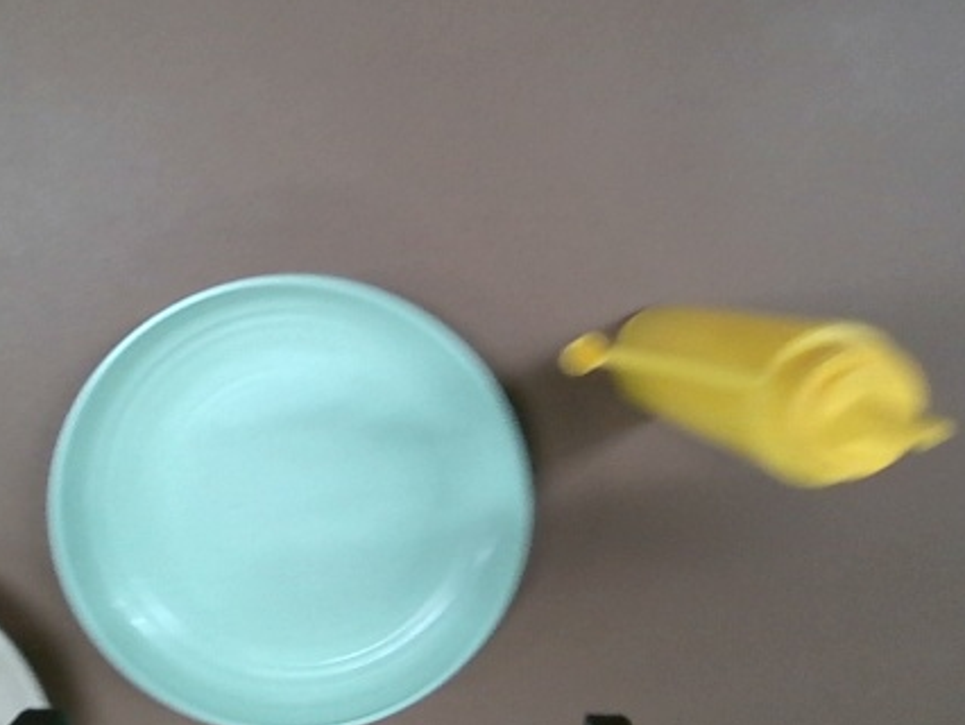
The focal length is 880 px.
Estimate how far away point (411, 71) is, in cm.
36.8
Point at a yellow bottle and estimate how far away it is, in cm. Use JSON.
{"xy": [812, 399], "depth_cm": 24.6}
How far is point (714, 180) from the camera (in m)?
0.38
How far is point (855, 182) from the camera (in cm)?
38.7
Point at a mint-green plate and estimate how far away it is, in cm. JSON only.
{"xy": [293, 485], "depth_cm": 38.6}
